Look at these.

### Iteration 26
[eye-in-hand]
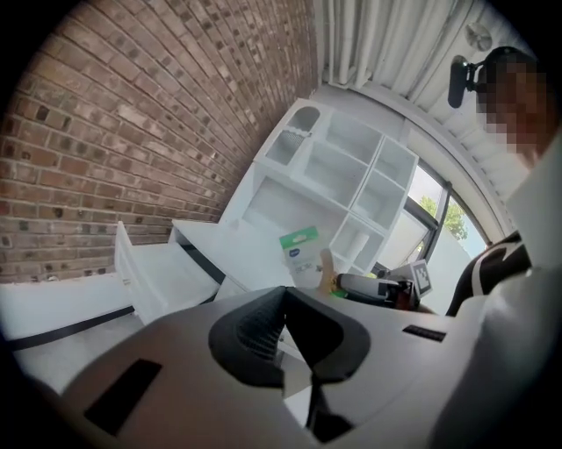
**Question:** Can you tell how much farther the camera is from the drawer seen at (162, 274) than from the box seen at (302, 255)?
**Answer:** Along the optical axis, the drawer seen at (162, 274) lies beyond the box seen at (302, 255) by 9.9 inches.

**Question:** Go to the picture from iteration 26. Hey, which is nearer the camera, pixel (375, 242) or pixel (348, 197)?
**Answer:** Comparing pixel (375, 242) with pixel (348, 197), the nearer to the camera is pixel (375, 242).

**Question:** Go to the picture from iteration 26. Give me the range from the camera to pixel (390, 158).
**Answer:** Pixel (390, 158) sits 32.2 inches from the camera.


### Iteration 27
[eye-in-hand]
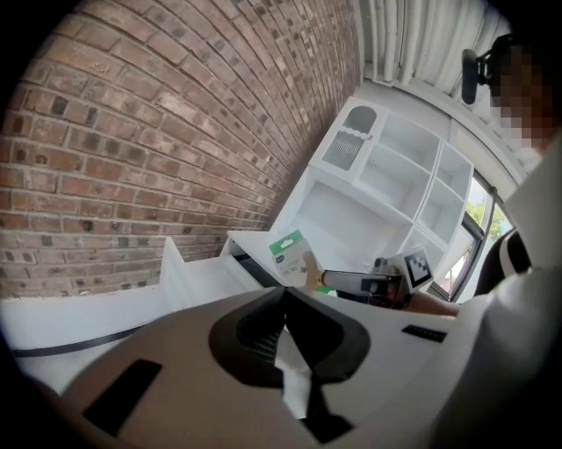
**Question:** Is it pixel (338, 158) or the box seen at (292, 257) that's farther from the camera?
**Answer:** Of the two, pixel (338, 158) and the box seen at (292, 257), the farther is pixel (338, 158).

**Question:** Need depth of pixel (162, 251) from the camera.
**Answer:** The distance from the camera to pixel (162, 251) is 17.7 inches.

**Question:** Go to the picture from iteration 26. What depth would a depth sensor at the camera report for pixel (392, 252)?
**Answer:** The estimated depth of pixel (392, 252) from the camera is 50.9 inches.

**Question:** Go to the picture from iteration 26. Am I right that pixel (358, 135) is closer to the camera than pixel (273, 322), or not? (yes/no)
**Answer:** No

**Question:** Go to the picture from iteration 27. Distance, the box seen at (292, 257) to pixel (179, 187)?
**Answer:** The segment joining the box seen at (292, 257) and pixel (179, 187) has a length of 18.0 inches.

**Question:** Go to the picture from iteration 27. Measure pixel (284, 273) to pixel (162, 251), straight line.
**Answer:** distance from pixel (284, 273) to pixel (162, 251) is roughly 22.2 inches

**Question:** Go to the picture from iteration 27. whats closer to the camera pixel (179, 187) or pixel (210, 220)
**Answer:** Of pixel (179, 187) and pixel (210, 220), the one in front from the camera's view is pixel (179, 187).

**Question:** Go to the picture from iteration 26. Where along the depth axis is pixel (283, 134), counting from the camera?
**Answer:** From the lens, pixel (283, 134) is about 33.0 inches away.

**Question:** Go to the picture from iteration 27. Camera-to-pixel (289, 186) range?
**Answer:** Pixel (289, 186) has a depth from the camera of 40.9 inches.

